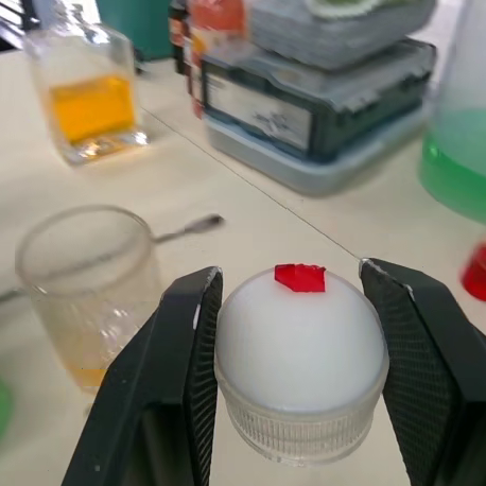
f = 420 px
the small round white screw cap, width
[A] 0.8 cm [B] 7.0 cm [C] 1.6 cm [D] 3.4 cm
D
